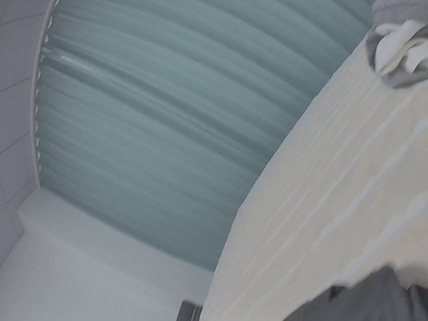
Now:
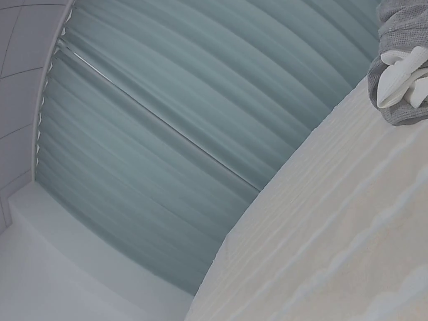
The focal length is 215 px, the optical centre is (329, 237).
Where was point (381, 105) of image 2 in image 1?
[380, 72]
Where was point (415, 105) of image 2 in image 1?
[410, 70]
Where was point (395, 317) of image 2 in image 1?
[403, 231]
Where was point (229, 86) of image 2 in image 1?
[225, 64]
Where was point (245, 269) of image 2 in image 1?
[267, 231]
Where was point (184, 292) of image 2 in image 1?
[203, 269]
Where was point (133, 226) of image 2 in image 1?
[145, 213]
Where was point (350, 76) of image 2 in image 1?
[346, 42]
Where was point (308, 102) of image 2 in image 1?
[306, 72]
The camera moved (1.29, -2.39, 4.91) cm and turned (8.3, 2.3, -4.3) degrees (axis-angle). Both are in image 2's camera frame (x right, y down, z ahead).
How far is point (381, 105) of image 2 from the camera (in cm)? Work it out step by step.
Same point in image 1: (380, 72)
Lens distortion: too large to triangulate
Depth: about 24.3 cm
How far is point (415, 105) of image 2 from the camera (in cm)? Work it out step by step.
Same point in image 1: (410, 70)
Lens distortion: too large to triangulate
Depth: about 21.9 cm
